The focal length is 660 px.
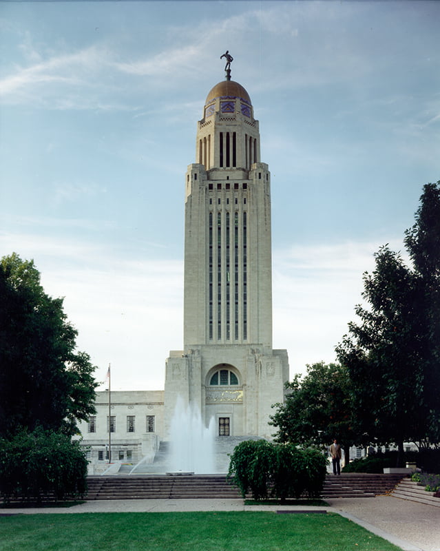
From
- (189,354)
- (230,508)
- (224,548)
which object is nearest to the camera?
(224,548)

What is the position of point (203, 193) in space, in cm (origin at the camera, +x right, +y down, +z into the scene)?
(-169, -843, 6781)

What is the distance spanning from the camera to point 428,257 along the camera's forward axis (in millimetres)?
23719

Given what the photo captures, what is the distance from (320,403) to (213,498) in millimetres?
14695

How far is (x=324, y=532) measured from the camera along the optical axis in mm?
15438

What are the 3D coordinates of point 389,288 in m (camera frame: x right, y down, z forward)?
(6.19, 0.49, 24.22)

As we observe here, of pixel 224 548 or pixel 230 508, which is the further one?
pixel 230 508

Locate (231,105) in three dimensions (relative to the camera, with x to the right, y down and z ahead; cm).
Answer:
(119, -1848, 7181)

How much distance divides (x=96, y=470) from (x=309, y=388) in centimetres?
1439

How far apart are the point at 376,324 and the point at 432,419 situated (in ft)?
18.3

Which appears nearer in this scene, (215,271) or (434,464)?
(434,464)

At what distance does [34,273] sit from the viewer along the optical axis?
37.3m

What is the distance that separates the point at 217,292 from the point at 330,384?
2954cm

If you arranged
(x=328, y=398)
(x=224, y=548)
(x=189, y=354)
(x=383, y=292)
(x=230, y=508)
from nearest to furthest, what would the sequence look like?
1. (x=224, y=548)
2. (x=230, y=508)
3. (x=383, y=292)
4. (x=328, y=398)
5. (x=189, y=354)

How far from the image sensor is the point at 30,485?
74.8 feet

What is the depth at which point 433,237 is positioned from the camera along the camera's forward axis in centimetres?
2356

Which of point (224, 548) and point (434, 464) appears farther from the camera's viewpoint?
point (434, 464)

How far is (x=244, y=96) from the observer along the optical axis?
7312 centimetres

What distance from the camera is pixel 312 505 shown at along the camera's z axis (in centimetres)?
2208

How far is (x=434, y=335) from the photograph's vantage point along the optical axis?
21.6m

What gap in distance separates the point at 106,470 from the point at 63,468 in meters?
19.0

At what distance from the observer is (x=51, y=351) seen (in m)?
29.6

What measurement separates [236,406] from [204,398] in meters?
3.18
